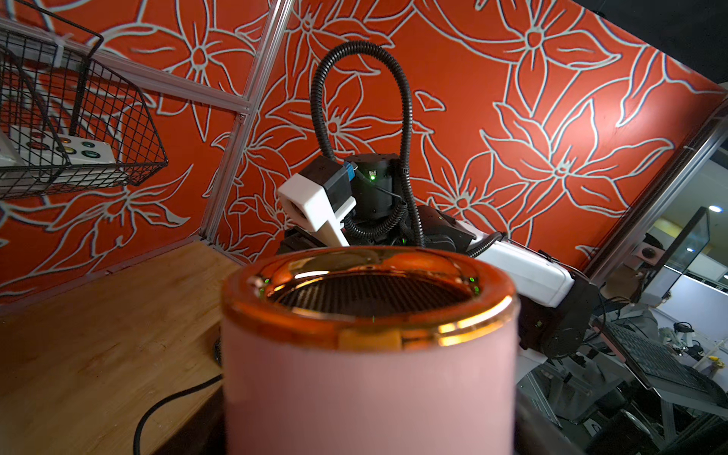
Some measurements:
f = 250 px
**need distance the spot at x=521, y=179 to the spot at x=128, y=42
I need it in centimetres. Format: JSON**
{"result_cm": 83.7}

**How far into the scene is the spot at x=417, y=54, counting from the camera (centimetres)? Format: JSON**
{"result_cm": 63.7}

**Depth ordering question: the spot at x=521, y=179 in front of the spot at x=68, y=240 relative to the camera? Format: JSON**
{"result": false}

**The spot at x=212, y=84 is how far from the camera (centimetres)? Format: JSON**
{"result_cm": 58.9}

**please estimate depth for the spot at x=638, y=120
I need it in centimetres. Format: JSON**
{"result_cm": 59.5}

